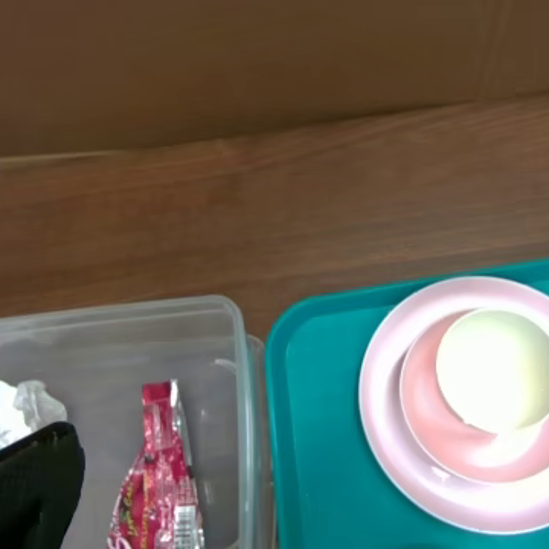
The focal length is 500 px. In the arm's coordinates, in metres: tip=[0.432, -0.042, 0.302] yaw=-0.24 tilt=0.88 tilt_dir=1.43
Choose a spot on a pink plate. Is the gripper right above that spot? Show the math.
Pink plate: pixel (500, 508)
Spot straight below the gripper: (364, 483)
Error right in the image ≈ 0.094 m
Error up in the image ≈ -0.016 m
Image right, in the arm's axes = (cos(yaw), sin(yaw)) = (cos(-0.24), sin(-0.24)) = (0.971, -0.238)
Image up, in the arm's axes = (-sin(yaw), cos(yaw)) = (0.238, 0.971)
Move = error right × image right + error up × image up = 0.094 × (0.971, -0.238) + (-0.016) × (0.238, 0.971) = (0.087, -0.038) m
New position = tip + move = (0.432, -0.042) + (0.087, -0.038) = (0.519, -0.080) m
Length of the move = √(0.087² + (-0.038)²) = 0.095 m
Lined up (within 0.02 m)? 0.095 ≥ 0.02, so no
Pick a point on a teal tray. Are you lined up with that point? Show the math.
Teal tray: pixel (342, 505)
Spot straight below the gripper: (364, 483)
Error right in the image ≈ -0.017 m
Error up in the image ≈ -0.015 m
Image right, in the arm's axes = (cos(yaw), sin(yaw)) = (cos(-0.24), sin(-0.24)) = (0.971, -0.238)
Image up, in the arm's axes = (-sin(yaw), cos(yaw)) = (0.238, 0.971)
Move = error right × image right + error up × image up = -0.017 × (0.971, -0.238) + (-0.015) × (0.238, 0.971) = (-0.020, -0.011) m
New position = tip + move = (0.432, -0.042) + (-0.020, -0.011) = (0.412, -0.053) m
Length of the move = √((-0.020)² + (-0.011)²) = 0.023 m
Lined up (within 0.02 m)? 0.023 ≥ 0.02, so no
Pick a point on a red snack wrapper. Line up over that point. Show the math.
Red snack wrapper: pixel (156, 520)
Spot straight below the gripper: (364, 483)
Error right in the image ≈ -0.151 m
Error up in the image ≈ -0.027 m
Image right, in the arm's axes = (cos(yaw), sin(yaw)) = (cos(-0.24), sin(-0.24)) = (0.971, -0.238)
Image up, in the arm's axes = (-sin(yaw), cos(yaw)) = (0.238, 0.971)
Move = error right × image right + error up × image up = -0.151 × (0.971, -0.238) + (-0.027) × (0.238, 0.971) = (-0.153, 0.010) m
New position = tip + move = (0.432, -0.042) + (-0.153, 0.010) = (0.279, -0.032) m
Length of the move = √((-0.153)² + 0.010²) = 0.153 m
Lined up to begin with (within 0.02 m)? 0.153 ≥ 0.02, so no
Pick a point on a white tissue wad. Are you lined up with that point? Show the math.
White tissue wad: pixel (3, 412)
Spot straight below the gripper: (364, 483)
Error right in the image ≈ -0.272 m
Error up in the image ≈ 0.047 m
Image right, in the arm's axes = (cos(yaw), sin(yaw)) = (cos(-0.24), sin(-0.24)) = (0.971, -0.238)
Image up, in the arm's axes = (-sin(yaw), cos(yaw)) = (0.238, 0.971)
Move = error right × image right + error up × image up = -0.272 × (0.971, -0.238) + 0.047 × (0.238, 0.971) = (-0.253, 0.110) m
New position = tip + move = (0.432, -0.042) + (-0.253, 0.110) = (0.179, 0.068) m
Length of the move = √((-0.253)² + 0.110²) = 0.276 m
Lined up (within 0.02 m)? 0.276 ≥ 0.02, so no
